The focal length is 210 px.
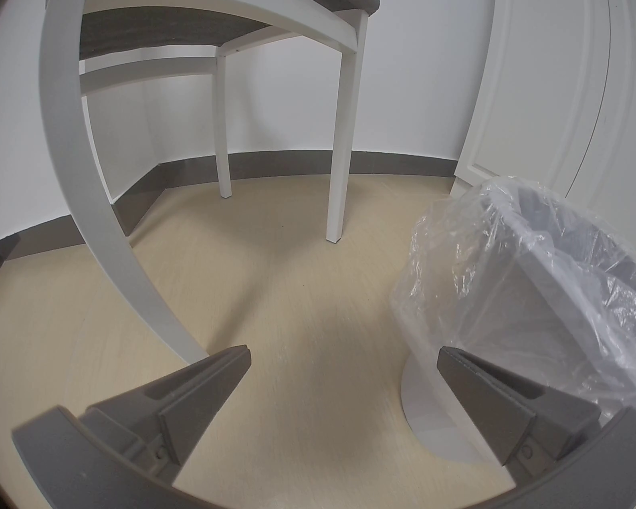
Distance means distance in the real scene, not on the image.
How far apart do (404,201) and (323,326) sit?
516 mm

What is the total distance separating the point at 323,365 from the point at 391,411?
103 millimetres

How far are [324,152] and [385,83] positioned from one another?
34.3 cm

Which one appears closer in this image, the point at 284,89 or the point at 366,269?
the point at 366,269

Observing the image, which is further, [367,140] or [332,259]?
[367,140]

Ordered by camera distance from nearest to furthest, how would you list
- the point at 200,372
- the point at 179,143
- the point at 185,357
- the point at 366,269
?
the point at 200,372
the point at 185,357
the point at 366,269
the point at 179,143

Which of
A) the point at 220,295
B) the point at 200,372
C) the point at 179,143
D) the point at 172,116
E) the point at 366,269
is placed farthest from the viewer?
the point at 179,143

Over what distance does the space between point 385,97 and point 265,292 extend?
75.9cm

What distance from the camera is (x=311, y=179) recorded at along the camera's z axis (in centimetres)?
72.1

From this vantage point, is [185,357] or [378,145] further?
[378,145]

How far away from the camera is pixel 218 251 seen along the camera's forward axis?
16.10 inches

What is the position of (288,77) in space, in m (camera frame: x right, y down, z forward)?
(-0.107, -0.547, 0.521)

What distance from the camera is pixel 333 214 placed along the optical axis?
0.407 metres

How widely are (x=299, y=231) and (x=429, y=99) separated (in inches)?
29.79

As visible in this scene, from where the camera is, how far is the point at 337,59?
502 millimetres

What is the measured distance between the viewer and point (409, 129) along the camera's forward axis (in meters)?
0.704

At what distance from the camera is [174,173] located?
0.621 meters

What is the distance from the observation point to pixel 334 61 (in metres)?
0.506

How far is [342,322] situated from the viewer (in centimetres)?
30.1

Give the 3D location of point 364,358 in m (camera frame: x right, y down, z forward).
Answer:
(0.059, 0.141, 0.257)

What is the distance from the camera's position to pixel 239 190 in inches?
25.03

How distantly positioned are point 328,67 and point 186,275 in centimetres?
70.6

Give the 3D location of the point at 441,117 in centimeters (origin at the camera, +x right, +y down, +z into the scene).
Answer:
(51.5, -59.2, 68.1)
